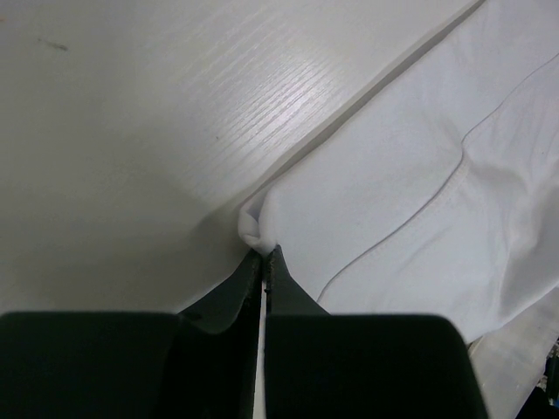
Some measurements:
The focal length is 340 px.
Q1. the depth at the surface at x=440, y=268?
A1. approx. 25.4 cm

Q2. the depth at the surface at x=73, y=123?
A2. approx. 9.6 cm

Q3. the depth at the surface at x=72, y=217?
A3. approx. 10.4 cm

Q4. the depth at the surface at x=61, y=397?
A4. approx. 2.9 cm

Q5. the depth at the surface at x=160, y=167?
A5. approx. 11.5 cm

